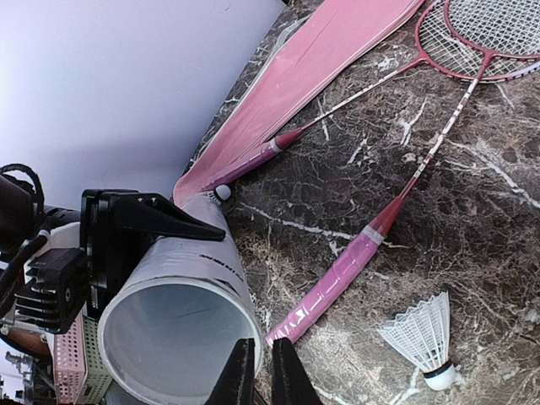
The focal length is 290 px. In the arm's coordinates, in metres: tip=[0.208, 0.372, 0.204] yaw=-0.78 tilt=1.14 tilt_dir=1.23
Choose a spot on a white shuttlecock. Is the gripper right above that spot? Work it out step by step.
White shuttlecock: pixel (418, 332)
Spot straight below the gripper: (394, 341)
Error right in the picture ≈ 0.020 m
Error up in the picture ≈ 0.003 m
Picture right, in the arm's axes = (cos(yaw), sin(yaw)) = (cos(-0.78), sin(-0.78)) = (0.711, -0.703)
Picture up, in the arm's axes = (-sin(yaw), cos(yaw)) = (0.703, 0.711)
Move = error right · picture right + error up · picture up = 0.020 · (0.711, -0.703) + 0.003 · (0.703, 0.711) = (0.016, -0.012) m
New position = tip + move = (0.208, 0.372) + (0.016, -0.012) = (0.224, 0.360) m
Length of the move = √(0.016² + (-0.012)²) = 0.02000 m
Lined up (within 0.02 m)? 0.02000 ≥ 0.02, so no
